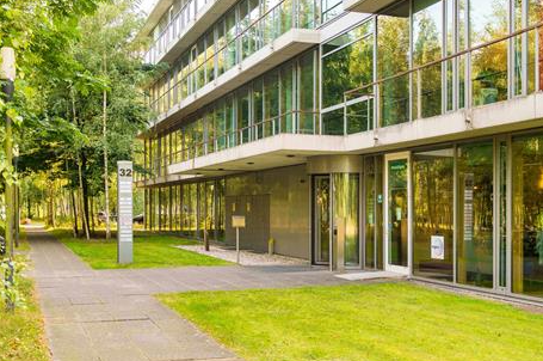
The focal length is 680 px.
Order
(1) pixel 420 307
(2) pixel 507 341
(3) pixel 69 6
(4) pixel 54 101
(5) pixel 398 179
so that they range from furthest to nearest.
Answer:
(4) pixel 54 101, (5) pixel 398 179, (3) pixel 69 6, (1) pixel 420 307, (2) pixel 507 341

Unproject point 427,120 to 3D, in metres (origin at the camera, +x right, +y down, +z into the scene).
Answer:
(2.99, -1.15, 12.95)

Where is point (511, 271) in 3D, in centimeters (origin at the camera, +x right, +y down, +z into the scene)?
(422, 160, 1189)

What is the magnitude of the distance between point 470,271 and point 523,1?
5.03 metres

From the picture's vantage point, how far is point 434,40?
1382 cm

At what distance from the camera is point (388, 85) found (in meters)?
15.2

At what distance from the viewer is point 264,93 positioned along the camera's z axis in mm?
23465

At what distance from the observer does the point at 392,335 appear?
28.6ft

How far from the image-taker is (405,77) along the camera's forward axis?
47.7 feet

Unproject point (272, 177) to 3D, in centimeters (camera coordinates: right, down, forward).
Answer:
(4, -11, 2378)

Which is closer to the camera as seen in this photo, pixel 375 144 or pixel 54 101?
pixel 375 144

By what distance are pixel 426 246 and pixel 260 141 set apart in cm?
594

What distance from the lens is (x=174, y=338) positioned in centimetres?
858

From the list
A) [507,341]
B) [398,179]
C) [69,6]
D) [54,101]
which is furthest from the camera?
[54,101]

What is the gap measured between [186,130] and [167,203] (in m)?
7.30

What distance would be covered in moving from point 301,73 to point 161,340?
13.2m

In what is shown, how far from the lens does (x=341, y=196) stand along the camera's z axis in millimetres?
17440

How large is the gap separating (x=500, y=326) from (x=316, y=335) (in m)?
2.62

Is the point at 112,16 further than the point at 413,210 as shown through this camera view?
Yes

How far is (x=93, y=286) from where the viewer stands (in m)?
13.9

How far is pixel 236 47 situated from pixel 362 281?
42.0ft

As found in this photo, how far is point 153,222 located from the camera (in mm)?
44695

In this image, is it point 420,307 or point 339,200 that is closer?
point 420,307
